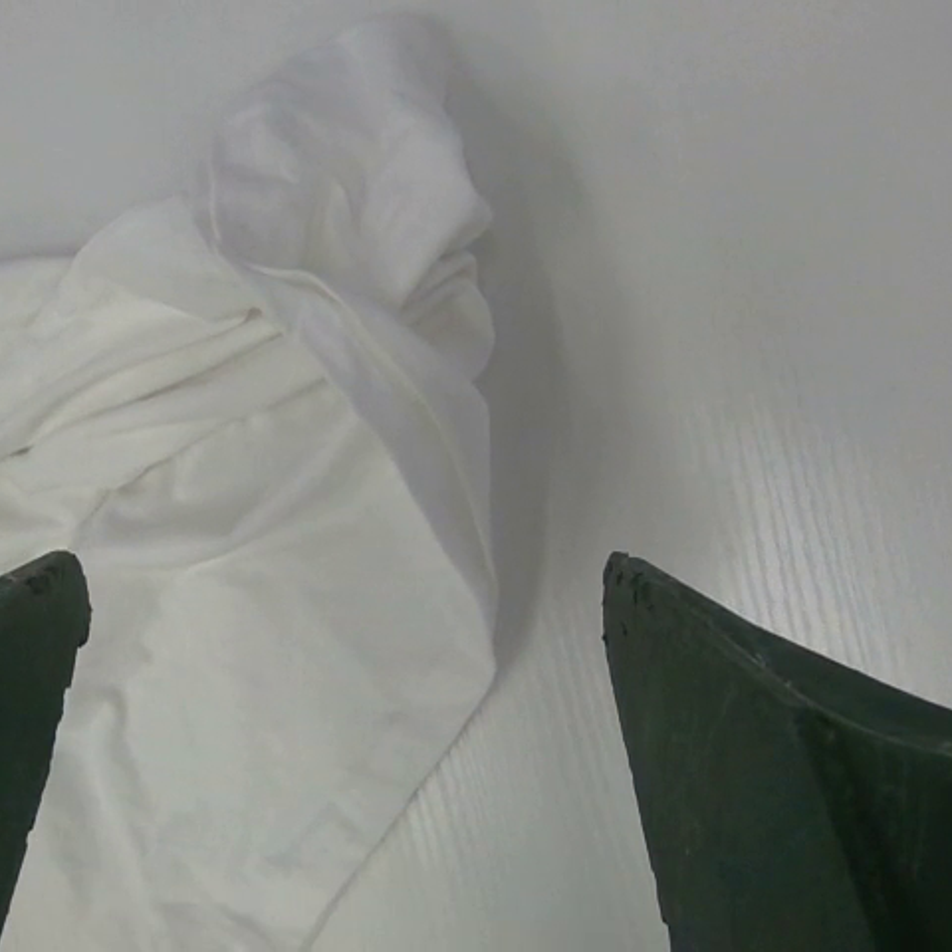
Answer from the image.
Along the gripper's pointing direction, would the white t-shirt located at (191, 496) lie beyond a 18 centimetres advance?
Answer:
nope
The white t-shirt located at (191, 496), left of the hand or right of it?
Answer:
left
